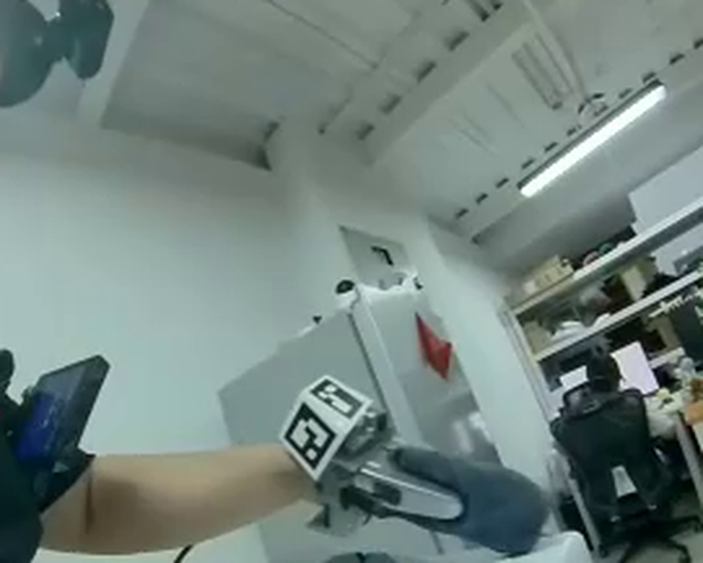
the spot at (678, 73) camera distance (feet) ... 7.6
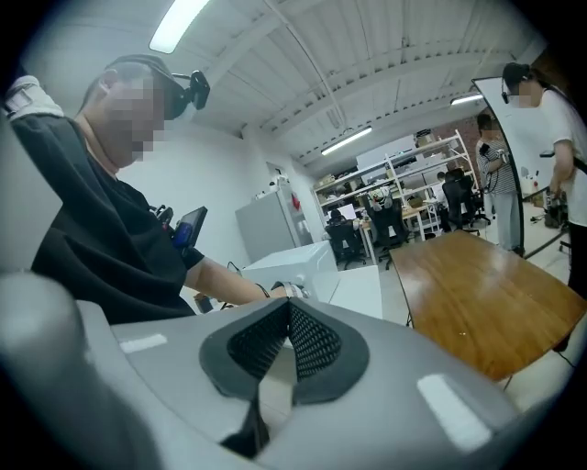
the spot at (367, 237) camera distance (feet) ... 7.2
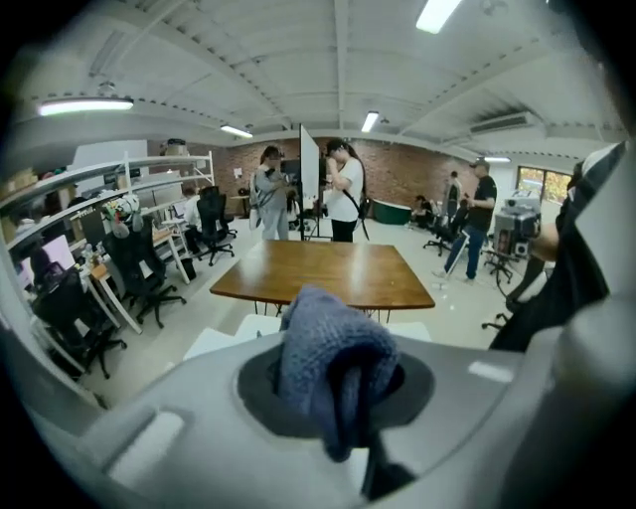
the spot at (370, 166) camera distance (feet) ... 13.0
